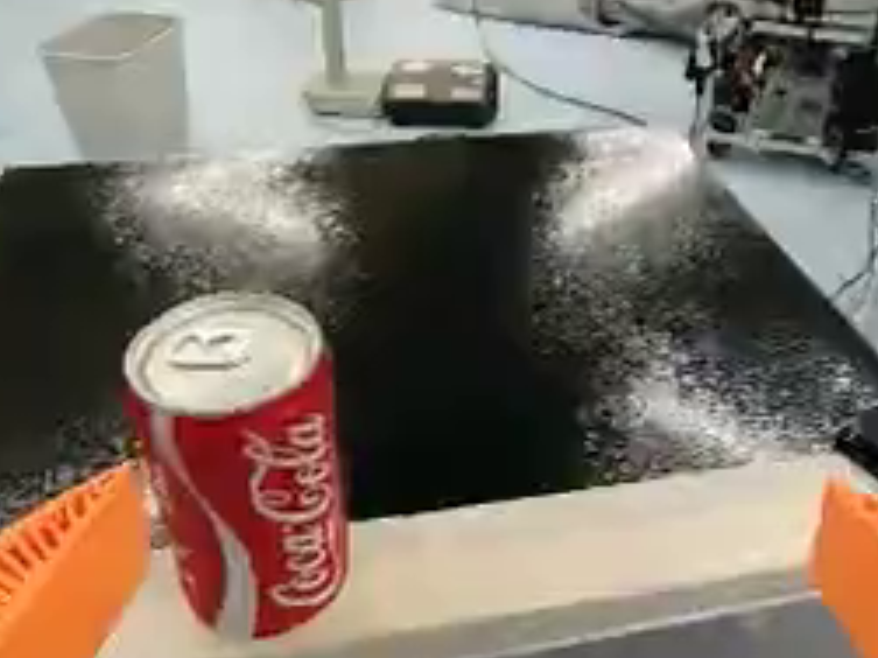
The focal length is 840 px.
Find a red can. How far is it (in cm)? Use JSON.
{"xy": [239, 477], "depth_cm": 24.3}
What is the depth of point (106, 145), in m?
2.131
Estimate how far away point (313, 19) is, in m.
3.475
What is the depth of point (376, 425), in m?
0.369
